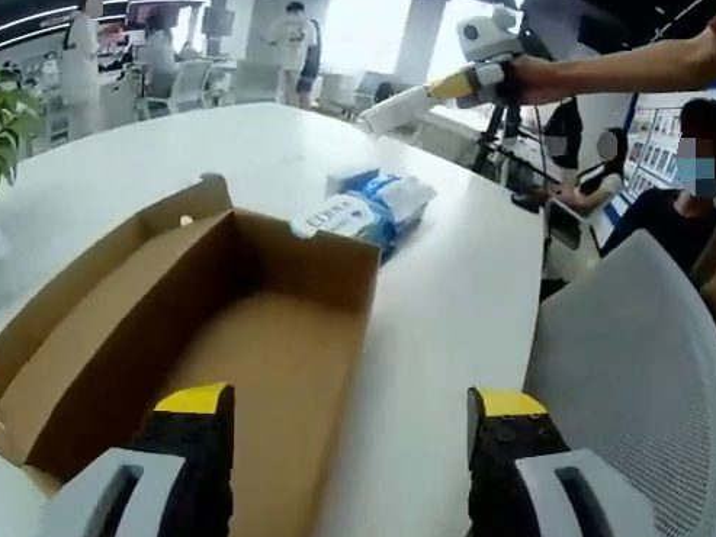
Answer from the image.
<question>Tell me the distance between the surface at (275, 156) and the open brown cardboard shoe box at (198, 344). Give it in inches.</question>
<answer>20.7</answer>
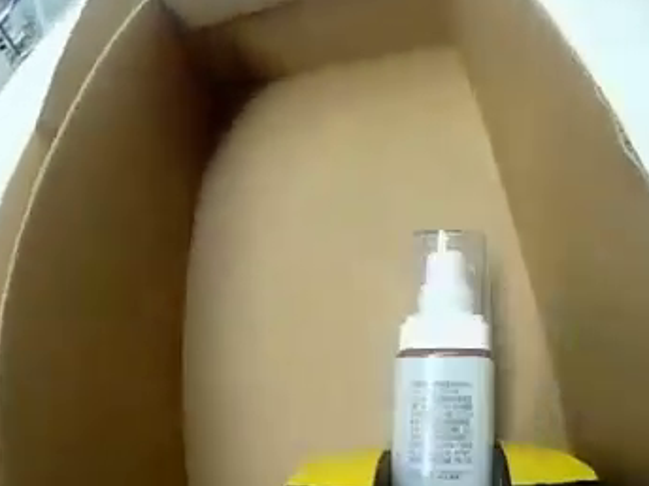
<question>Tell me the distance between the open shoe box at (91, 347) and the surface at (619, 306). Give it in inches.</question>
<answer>5.9</answer>
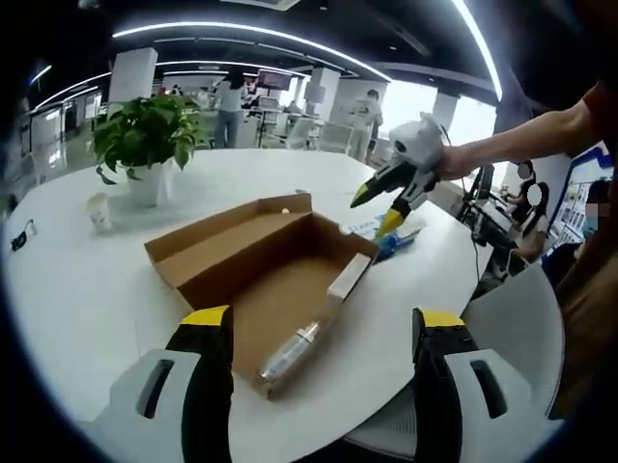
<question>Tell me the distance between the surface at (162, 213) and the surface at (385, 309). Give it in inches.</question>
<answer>22.1</answer>
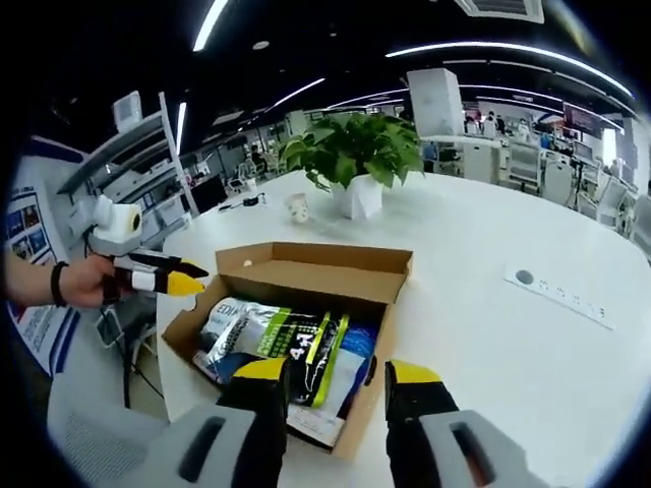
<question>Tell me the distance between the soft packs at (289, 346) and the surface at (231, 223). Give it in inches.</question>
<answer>31.5</answer>
